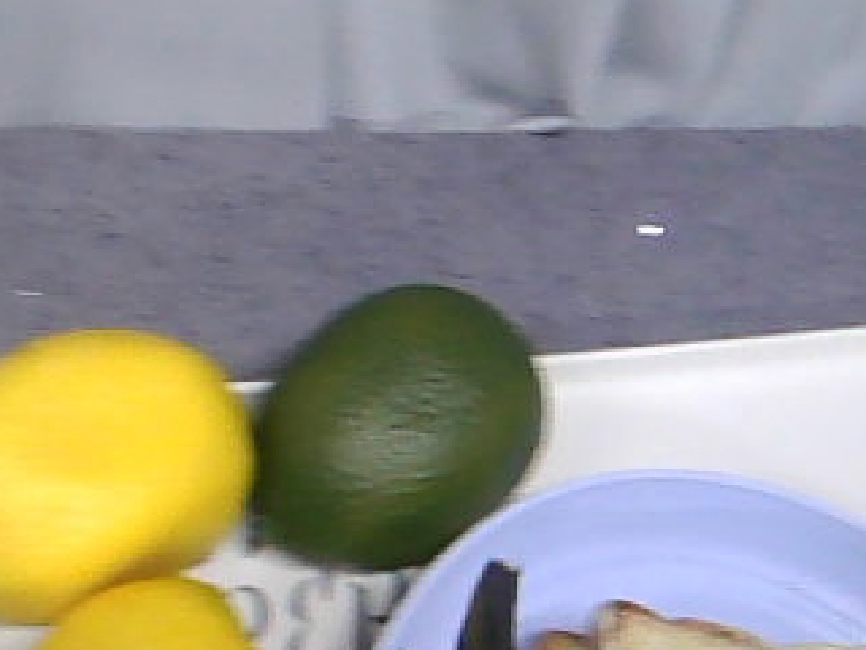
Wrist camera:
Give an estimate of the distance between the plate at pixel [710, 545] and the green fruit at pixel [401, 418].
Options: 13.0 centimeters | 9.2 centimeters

13.0 centimeters

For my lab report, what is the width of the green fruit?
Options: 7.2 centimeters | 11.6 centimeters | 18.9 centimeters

7.2 centimeters

